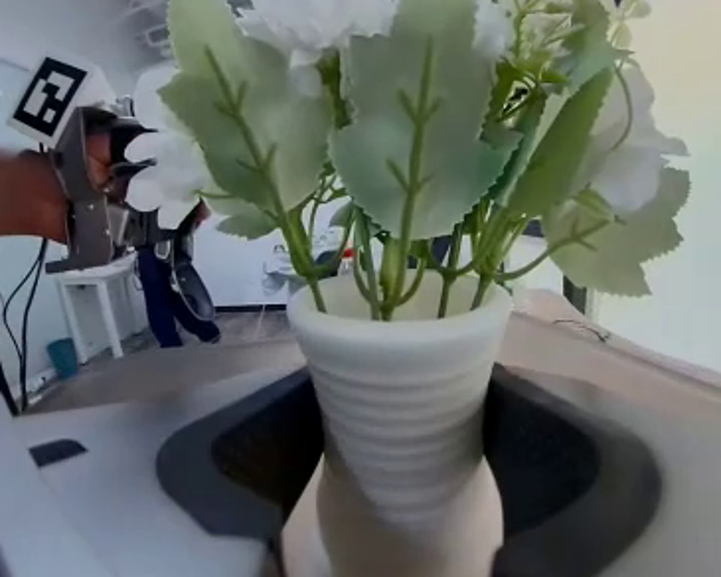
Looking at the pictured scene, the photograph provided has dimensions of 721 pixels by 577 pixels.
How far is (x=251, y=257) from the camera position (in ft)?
10.016

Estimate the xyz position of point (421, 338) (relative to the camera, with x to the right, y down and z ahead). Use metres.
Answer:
(0.014, 0.012, 0.068)

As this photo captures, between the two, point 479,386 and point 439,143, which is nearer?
point 439,143

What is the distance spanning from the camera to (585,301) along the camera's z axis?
106.7cm

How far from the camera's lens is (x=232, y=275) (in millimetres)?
3138

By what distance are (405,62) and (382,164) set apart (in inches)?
0.89

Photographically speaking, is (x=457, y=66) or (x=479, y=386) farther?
(x=479, y=386)

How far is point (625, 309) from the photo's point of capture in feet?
2.786

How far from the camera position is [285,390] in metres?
0.087

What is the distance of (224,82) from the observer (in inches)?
2.27

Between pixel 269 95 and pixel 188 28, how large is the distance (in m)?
0.027

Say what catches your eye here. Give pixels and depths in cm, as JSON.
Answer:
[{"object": "ribbed white vase", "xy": [394, 459], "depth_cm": 8.6}]

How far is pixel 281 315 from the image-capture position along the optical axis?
123.84 inches

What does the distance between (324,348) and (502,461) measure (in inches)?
2.57

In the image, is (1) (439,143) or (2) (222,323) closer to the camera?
(1) (439,143)

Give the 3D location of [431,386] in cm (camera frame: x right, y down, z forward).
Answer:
(1.7, 2.5, 7.3)

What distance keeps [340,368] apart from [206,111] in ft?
0.235

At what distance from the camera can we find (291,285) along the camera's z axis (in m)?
3.120
